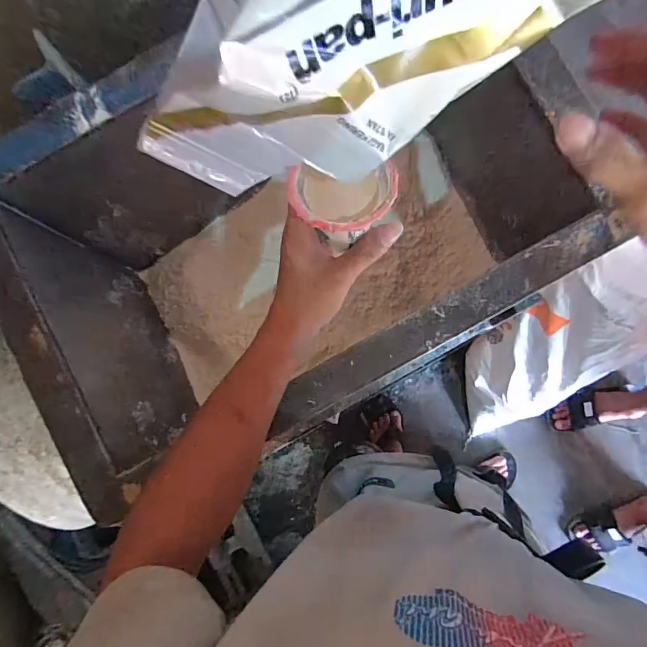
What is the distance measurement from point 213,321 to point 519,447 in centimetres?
106.6

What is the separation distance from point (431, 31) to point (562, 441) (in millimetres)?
1348

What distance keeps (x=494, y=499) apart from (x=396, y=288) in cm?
31.5

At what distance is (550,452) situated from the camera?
4.085 ft

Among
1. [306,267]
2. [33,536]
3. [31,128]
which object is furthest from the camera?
[33,536]

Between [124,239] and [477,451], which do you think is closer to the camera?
[124,239]

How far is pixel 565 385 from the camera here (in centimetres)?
93.3

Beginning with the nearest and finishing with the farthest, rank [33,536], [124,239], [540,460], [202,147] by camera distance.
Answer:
[202,147], [124,239], [33,536], [540,460]

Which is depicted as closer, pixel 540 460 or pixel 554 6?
pixel 554 6

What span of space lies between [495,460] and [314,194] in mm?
1184

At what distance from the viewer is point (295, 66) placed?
0.548 feet

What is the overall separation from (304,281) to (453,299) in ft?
0.461

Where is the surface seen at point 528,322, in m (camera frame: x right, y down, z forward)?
(0.438, 0.001, 0.892)

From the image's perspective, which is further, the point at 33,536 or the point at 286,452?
the point at 286,452

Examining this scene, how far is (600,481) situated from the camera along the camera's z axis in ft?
3.833

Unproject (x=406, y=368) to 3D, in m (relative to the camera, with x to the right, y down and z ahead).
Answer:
(0.185, 0.101, 0.928)

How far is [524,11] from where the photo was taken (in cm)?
17.4

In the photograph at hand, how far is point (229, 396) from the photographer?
0.327 meters

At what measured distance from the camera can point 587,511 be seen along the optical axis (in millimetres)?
1181

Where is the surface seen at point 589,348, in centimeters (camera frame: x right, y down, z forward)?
(50.1, 4.8, 77.9)

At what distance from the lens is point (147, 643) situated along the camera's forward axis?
0.783 feet

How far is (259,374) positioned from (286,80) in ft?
0.697

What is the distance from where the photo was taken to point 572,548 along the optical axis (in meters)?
0.369
